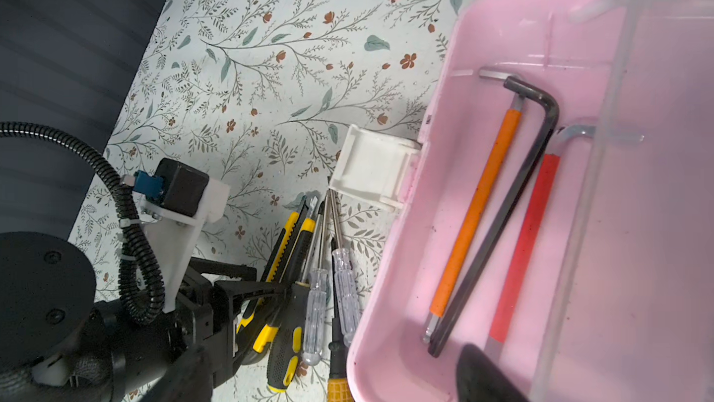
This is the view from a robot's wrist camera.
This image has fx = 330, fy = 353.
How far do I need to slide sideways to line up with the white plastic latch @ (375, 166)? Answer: 0.033 m right
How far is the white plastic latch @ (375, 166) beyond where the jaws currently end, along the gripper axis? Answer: approximately 0.156 m
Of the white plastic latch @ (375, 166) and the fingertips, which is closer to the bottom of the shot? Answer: the fingertips
